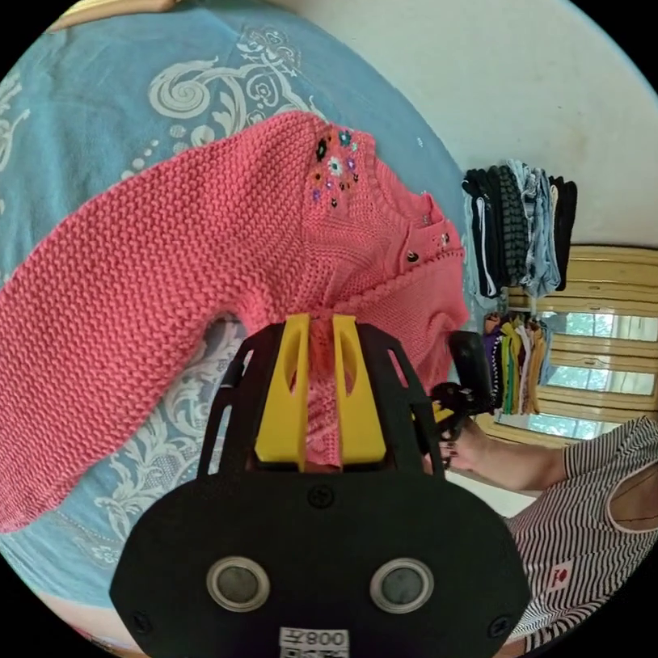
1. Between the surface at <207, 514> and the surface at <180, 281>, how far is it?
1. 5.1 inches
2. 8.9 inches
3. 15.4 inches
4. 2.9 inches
1
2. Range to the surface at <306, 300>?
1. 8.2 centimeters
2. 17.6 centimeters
2
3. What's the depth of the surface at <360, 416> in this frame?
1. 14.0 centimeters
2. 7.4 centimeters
2
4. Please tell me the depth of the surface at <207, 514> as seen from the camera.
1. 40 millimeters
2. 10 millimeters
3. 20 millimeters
1
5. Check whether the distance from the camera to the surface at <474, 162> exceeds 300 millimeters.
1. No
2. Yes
2
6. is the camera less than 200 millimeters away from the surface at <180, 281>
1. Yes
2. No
1
